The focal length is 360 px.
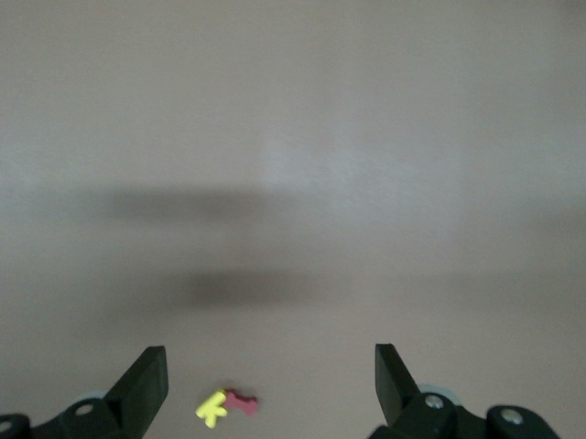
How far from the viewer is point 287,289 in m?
0.344

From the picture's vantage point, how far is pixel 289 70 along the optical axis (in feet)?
1.074

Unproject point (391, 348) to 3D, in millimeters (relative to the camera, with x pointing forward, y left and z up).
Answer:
(141, -39, -51)

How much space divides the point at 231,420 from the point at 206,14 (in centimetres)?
38.9

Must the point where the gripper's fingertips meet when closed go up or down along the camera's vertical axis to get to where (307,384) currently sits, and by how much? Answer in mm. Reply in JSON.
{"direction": "down", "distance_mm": 104}

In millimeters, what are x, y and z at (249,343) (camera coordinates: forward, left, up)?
(346, 44, -120)

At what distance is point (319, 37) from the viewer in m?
0.326

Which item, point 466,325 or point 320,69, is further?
point 466,325

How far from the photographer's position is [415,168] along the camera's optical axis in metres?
0.342

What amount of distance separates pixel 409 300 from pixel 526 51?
0.267m

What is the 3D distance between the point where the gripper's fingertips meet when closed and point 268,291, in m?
0.180

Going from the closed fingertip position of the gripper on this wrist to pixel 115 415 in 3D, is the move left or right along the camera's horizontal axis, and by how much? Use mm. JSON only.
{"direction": "left", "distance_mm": 45}

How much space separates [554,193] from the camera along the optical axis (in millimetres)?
352

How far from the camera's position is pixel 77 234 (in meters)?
0.328

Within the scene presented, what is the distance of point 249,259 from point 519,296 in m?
0.277

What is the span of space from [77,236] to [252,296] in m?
0.173

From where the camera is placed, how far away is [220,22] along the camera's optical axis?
12.60 inches

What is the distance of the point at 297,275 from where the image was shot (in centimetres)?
34.4

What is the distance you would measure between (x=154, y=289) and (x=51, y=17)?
0.260 m

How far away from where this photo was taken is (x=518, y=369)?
365 mm

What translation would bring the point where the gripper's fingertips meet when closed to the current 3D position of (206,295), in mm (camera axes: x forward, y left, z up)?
(176, 74, -12)

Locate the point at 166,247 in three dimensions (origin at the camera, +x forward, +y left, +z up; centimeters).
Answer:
(33.4, 12.1, -2.5)

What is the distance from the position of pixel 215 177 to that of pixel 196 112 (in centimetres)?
6.3

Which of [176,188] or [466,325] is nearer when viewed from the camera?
[176,188]

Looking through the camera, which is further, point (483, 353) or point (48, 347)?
point (483, 353)
